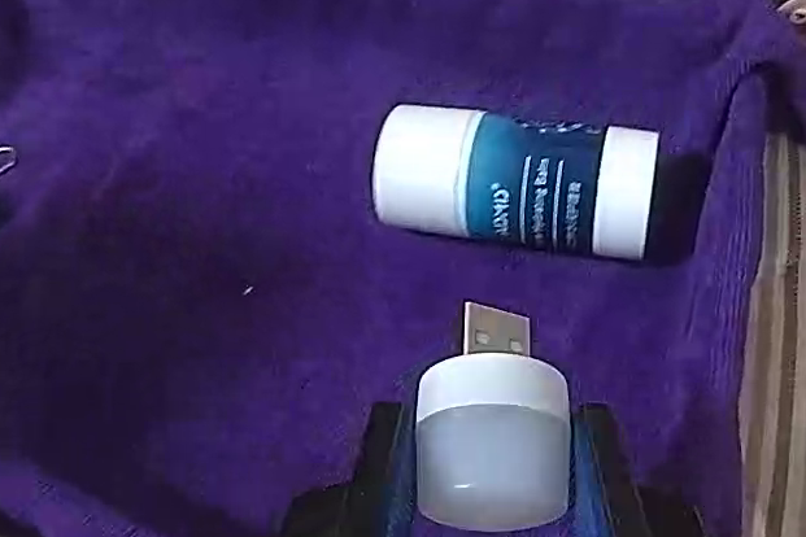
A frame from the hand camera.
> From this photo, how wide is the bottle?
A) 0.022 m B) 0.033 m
B) 0.033 m
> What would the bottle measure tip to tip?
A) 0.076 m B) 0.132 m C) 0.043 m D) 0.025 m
A) 0.076 m
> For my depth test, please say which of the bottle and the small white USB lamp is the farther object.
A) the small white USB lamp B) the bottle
B) the bottle
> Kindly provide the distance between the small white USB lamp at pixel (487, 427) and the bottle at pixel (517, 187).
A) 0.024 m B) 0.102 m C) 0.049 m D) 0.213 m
B) 0.102 m
